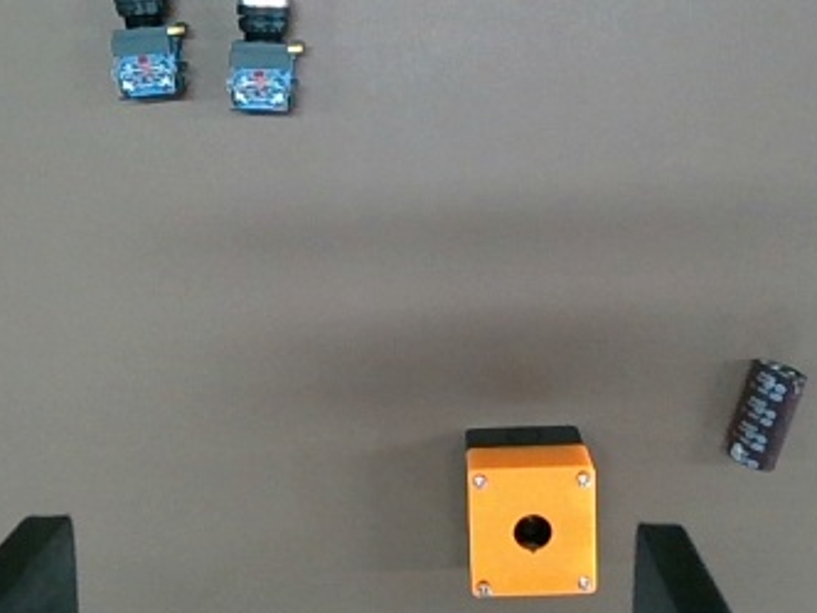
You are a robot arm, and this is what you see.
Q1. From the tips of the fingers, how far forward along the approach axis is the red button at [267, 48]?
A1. 0.389 m

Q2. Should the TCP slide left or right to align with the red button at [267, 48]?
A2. Left

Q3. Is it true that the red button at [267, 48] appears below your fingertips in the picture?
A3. No

